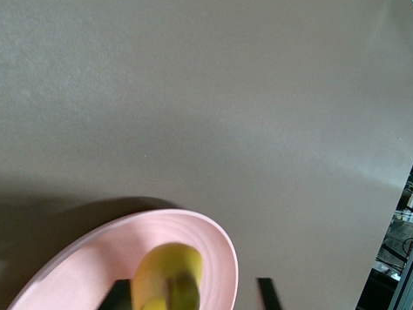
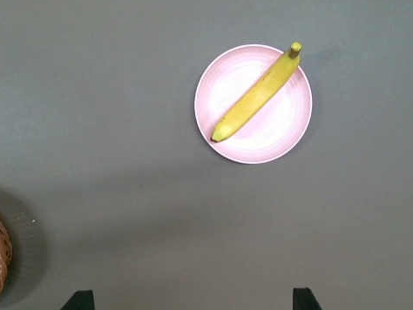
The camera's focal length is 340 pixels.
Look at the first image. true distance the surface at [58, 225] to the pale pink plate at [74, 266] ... 2.6 cm
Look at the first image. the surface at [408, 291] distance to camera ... 103.4 cm
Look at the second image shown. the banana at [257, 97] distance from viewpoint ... 53.9 cm
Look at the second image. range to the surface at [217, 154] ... 60.6 cm
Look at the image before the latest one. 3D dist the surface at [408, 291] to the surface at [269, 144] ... 103.4 cm
